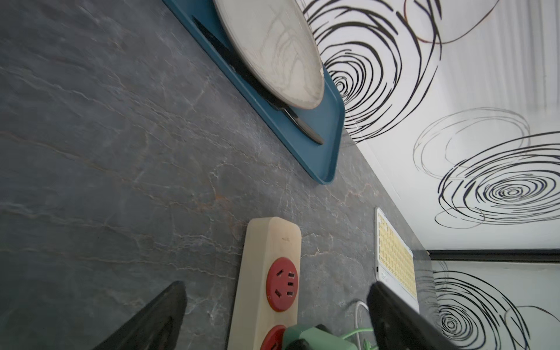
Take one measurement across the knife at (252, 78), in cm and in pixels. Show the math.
Real span: about 20.6 cm
Opposite edges: (194, 22), (319, 144)
Span in pixels = sqrt((319 - 194)^2 + (144 - 22)^2) = 175 px
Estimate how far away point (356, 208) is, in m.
0.37
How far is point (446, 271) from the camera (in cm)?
72.9
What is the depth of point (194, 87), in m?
0.18
